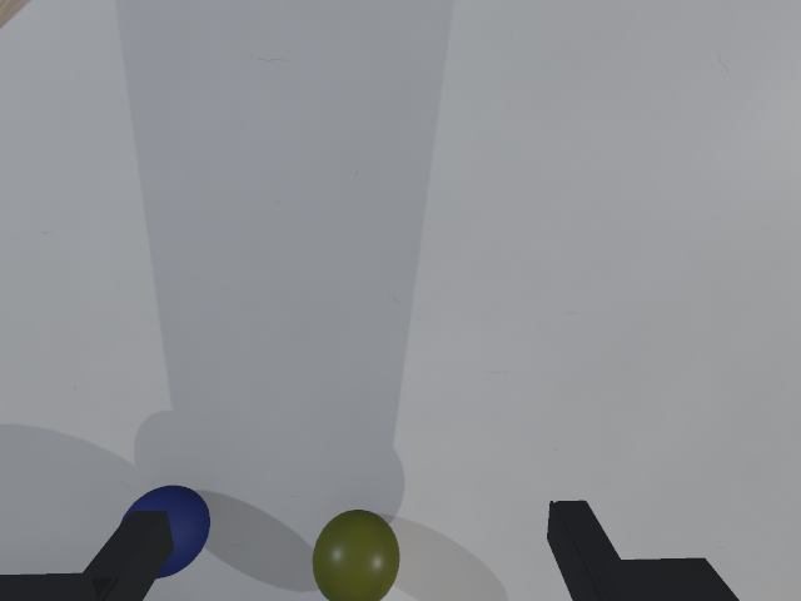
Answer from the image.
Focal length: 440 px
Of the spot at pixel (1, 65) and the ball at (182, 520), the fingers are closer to the ball at (182, 520).
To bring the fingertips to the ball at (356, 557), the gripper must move 11 millimetres to the left, 101 millimetres down and 89 millimetres forward.
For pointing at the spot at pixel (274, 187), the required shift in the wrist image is up.
